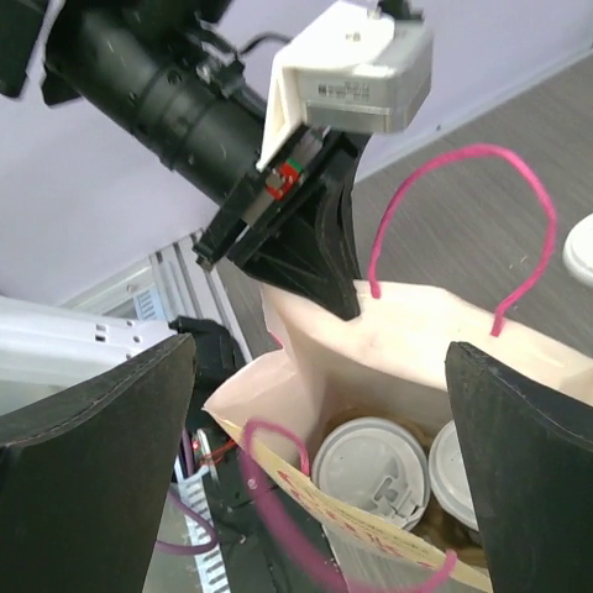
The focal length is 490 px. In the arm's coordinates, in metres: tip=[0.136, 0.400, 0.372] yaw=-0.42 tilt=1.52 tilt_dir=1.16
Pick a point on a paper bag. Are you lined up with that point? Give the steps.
Paper bag: pixel (378, 361)
Spot straight below the gripper: (427, 537)
Gap right in the image ≈ -0.006 m
Gap up in the image ≈ 0.082 m
Image right, in the arm's axes = (cos(yaw), sin(yaw)) = (cos(-0.42), sin(-0.42)) = (0.913, -0.408)
Image up, in the arm's axes = (-sin(yaw), cos(yaw)) = (0.408, 0.913)
Move = gap right · image right + gap up · image up = -0.006 · (0.913, -0.408) + 0.082 · (0.408, 0.913) = (0.028, 0.077) m
Goal = tip + move = (0.136, 0.400) + (0.028, 0.077) = (0.164, 0.477) m
Distance to move = √(0.028² + 0.077²) = 0.082 m
Lined up (within 0.02 m)? 0.082 ≥ 0.02, so no
